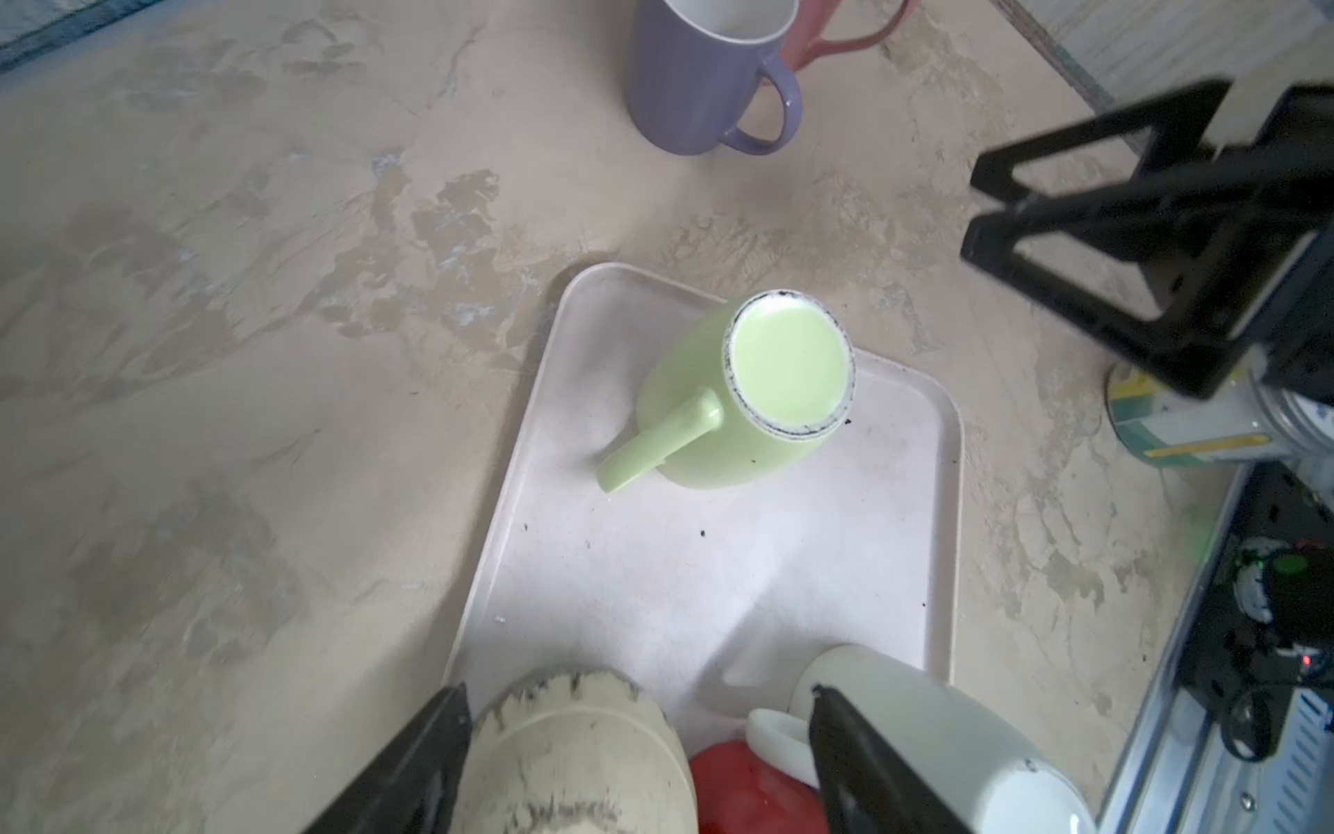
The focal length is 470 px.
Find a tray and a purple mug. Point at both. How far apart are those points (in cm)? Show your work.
Tray: at (678, 586), depth ≈ 25.6 cm
Purple mug: at (701, 44), depth ≈ 24.3 cm
Gap in the image plane ≈ 26.9 cm
Depth gap = 25.6 - 24.3 = 1.3 cm
Straight-line distance = √(gap in the image plane² + depth gap²) = √(26.9² + 1.3²) = 26.9 cm
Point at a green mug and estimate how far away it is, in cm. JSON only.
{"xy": [743, 401], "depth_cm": 17.3}
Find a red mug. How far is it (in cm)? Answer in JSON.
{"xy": [803, 47], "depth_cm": 32.1}
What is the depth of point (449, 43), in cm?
30.5
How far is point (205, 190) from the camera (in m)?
0.255
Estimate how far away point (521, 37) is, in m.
0.317
